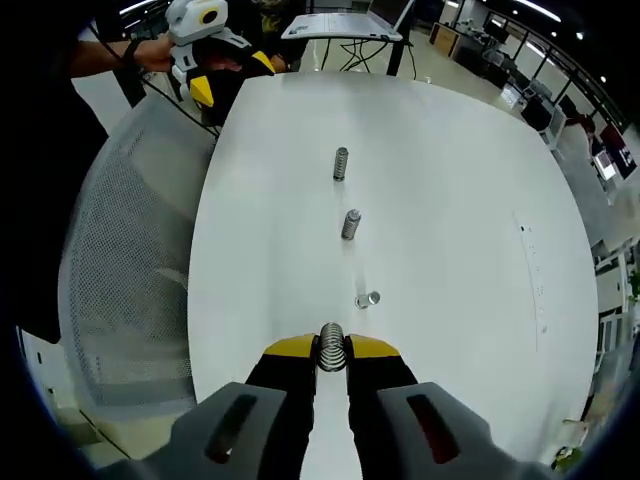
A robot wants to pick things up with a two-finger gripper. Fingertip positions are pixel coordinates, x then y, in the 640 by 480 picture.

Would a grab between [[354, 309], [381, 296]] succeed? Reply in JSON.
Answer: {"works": true}

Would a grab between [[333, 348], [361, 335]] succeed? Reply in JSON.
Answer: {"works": false, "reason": "misses"}

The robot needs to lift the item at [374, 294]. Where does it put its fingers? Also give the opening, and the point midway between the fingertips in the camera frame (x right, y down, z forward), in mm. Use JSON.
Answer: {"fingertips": [[352, 304], [381, 295]], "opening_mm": 33, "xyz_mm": [41, 58, 214]}

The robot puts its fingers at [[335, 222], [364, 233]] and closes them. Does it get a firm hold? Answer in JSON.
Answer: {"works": true}

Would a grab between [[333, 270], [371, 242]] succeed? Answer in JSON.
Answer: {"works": false, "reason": "misses"}

